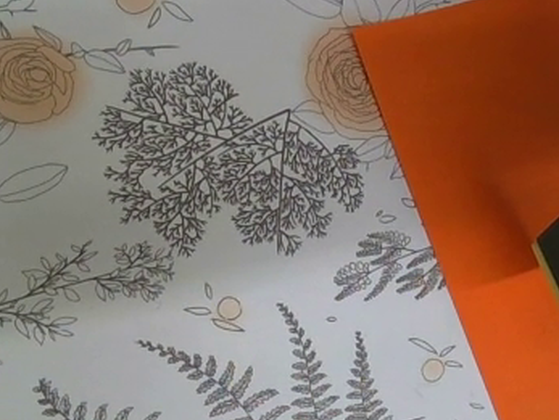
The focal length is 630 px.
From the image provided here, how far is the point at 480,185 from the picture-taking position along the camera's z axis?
227 millimetres

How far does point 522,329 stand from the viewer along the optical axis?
8.76 inches

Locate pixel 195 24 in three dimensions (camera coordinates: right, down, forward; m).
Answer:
(-0.027, -0.060, 0.207)

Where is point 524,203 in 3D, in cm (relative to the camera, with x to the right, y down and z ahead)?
(9.3, -0.2, 23.1)

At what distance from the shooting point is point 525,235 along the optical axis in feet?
0.751

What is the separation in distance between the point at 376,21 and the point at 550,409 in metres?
0.155

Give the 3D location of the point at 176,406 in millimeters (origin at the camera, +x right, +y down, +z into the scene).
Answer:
(-30, 58, 188)

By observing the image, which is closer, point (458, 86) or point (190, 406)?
point (190, 406)

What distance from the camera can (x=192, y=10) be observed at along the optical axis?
20.7 cm

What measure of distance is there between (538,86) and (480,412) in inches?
5.01

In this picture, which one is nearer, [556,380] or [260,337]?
[260,337]

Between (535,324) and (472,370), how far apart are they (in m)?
0.032

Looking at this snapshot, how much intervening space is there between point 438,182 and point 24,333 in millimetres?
142

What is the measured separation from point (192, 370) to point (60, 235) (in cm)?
5.5

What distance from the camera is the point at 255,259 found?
7.90 inches

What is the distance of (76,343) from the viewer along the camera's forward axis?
18.4cm

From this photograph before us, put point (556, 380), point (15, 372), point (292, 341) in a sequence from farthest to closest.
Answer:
point (556, 380)
point (292, 341)
point (15, 372)

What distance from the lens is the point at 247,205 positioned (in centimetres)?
20.2

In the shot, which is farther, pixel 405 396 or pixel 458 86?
pixel 458 86

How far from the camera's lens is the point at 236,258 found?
199 mm

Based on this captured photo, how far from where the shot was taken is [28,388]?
179 mm

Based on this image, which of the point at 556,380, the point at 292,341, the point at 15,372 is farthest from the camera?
the point at 556,380

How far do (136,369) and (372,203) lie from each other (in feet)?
0.304
